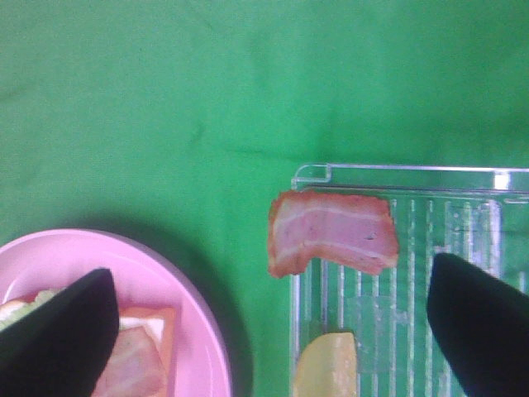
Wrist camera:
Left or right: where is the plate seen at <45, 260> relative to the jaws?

The answer is left.

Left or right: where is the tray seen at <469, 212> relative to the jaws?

The answer is right.

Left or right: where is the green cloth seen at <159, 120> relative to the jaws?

The answer is left.

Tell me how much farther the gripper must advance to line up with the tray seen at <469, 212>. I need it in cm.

Something like 13.3 cm.

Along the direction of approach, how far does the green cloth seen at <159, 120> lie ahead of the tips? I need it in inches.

Close to 7.6 in.

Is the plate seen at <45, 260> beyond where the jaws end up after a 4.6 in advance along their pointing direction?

yes

